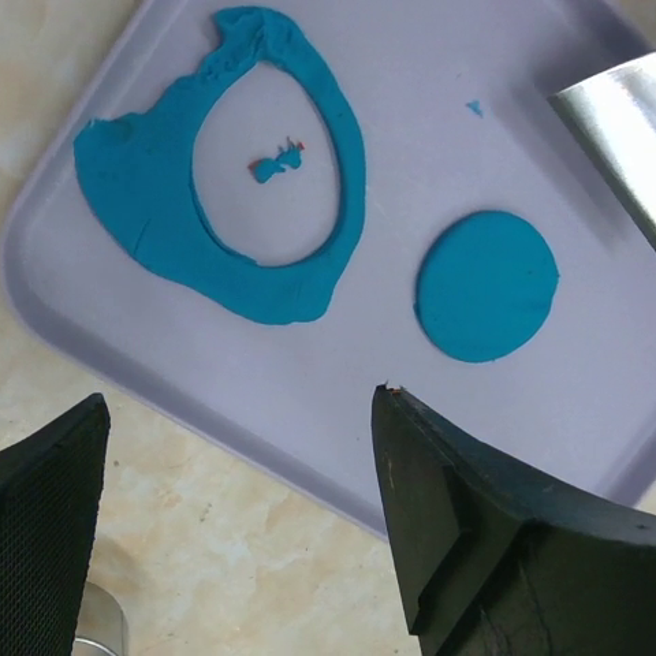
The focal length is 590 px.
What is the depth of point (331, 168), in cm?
22.1
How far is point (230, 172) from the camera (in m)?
0.21
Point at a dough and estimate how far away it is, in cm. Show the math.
Pixel: (131, 149)
Edges: (147, 270), (344, 98)
Size in pixels = √((344 − 147)² + (270 − 98)²) = 262 px
True size ≈ 9.4 cm
Depth = focal length × true size / size in pixels = 590 × 9.4 / 262 = 21.2 cm
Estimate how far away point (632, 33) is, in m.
0.24
